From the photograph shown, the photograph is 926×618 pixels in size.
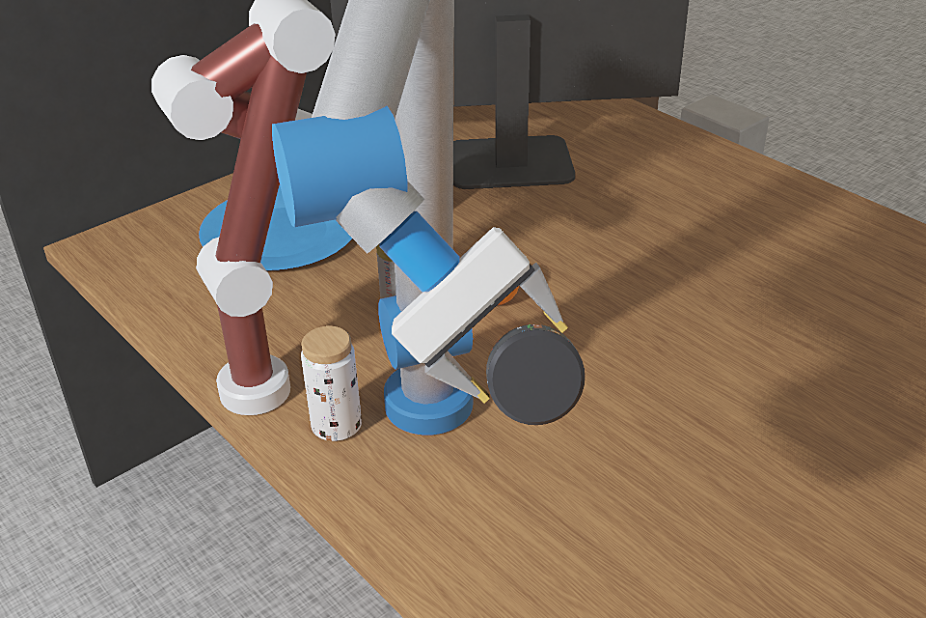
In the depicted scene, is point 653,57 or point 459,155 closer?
point 653,57

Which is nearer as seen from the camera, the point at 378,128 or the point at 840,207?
the point at 378,128

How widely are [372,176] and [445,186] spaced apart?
279 millimetres

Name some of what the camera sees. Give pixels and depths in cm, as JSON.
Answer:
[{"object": "can", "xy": [534, 375], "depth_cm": 90.2}]

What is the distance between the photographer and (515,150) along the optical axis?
6.039 feet

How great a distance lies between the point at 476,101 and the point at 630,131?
1.126 feet

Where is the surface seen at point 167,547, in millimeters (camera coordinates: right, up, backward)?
(-576, -463, -2029)

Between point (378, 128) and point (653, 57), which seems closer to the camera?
point (378, 128)

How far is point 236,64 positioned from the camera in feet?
3.75

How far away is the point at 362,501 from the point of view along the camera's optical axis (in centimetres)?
124.2

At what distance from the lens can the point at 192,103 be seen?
1.15 m

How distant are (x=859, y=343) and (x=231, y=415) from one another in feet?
2.85

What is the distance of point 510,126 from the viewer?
5.944 feet

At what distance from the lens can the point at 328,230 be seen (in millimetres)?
1713

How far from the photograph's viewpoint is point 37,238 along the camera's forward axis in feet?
5.97

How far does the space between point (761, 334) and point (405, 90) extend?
2.307ft

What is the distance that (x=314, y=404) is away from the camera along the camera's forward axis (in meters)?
1.29

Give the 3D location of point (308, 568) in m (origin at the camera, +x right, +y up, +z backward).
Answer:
(-0.294, -0.493, -1.981)
